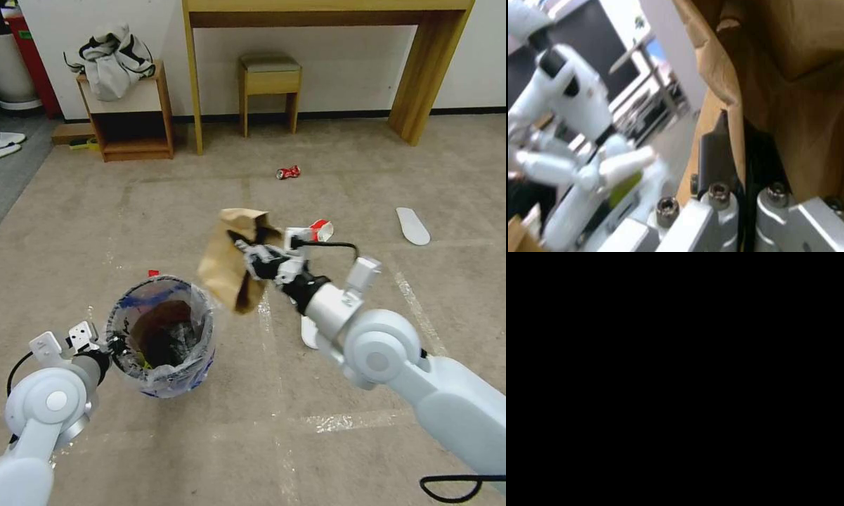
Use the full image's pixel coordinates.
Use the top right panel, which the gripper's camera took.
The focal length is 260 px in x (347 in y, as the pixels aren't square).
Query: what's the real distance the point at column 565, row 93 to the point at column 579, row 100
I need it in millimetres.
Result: The distance is about 61 mm.
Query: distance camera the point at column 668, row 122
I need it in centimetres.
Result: The camera is 286.3 cm from the point at column 668, row 122.
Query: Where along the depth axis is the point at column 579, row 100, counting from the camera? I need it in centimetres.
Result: The camera is 124.4 cm from the point at column 579, row 100.
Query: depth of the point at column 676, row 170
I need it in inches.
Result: The point at column 676, row 170 sits about 71.2 in away.
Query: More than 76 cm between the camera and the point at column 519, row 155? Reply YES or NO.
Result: YES
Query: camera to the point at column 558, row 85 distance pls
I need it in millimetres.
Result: About 1146 mm from the camera.
